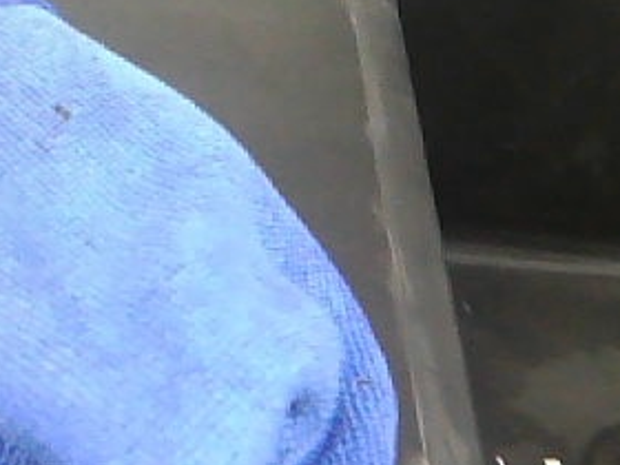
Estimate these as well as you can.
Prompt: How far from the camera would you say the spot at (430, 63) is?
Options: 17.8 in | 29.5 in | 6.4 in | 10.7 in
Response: 29.5 in

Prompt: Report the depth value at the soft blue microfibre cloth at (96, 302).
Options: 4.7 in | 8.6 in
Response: 4.7 in

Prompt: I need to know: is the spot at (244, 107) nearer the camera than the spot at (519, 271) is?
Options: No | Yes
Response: Yes

